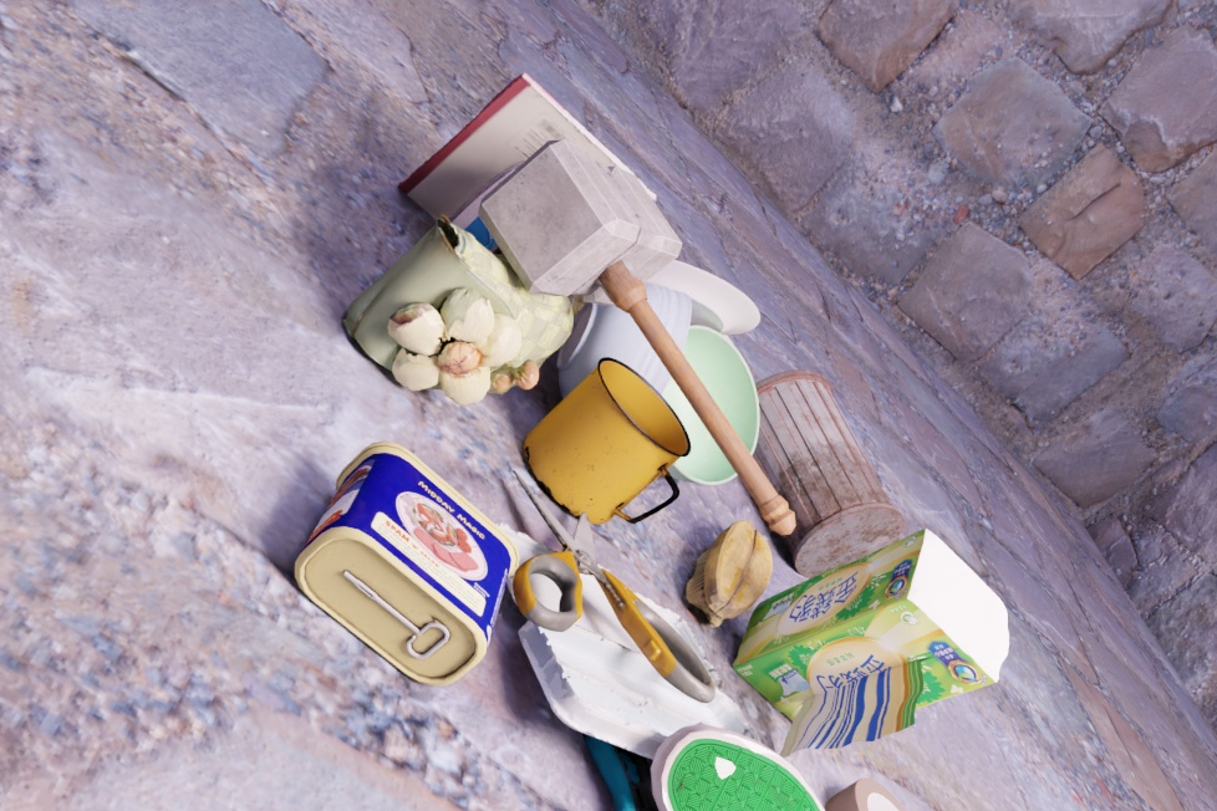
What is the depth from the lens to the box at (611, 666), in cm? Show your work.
Edges: (582, 586), (751, 733)
Actual size parallel to the image plane: about 15.0 cm
Size in pixels = sqrt((751 - 582)^2 + (733 - 586)^2) = 224 px
Focal length: about 1140 px
Distance from the camera = focal length * actual size / size in pixels = 1140 * 15.0 / 224 = 76.3 cm
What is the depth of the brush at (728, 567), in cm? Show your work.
Edges: (766, 537), (698, 611)
Actual size parallel to the image plane: about 8.8 cm
Size in pixels = sqrt((766 - 698)^2 + (611 - 537)^2) = 100 px
Distance from the camera = focal length * actual size / size in pixels = 1140 * 8.8 / 100 = 100.3 cm
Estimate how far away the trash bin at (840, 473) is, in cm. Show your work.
Edges: (778, 374), (852, 561)
Actual size parallel to the image plane: about 21.9 cm
Size in pixels = sqrt((852 - 778)^2 + (561 - 374)^2) = 201 px
Distance from the camera = focal length * actual size / size in pixels = 1140 * 21.9 / 201 = 124.2 cm
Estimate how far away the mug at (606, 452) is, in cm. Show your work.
Edges: (560, 401), (666, 506)
Actual size parallel to the image plane: about 11.7 cm
Size in pixels = sqrt((666 - 560)^2 + (506 - 401)^2) = 149 px
Distance from the camera = focal length * actual size / size in pixels = 1140 * 11.7 / 149 = 89.5 cm
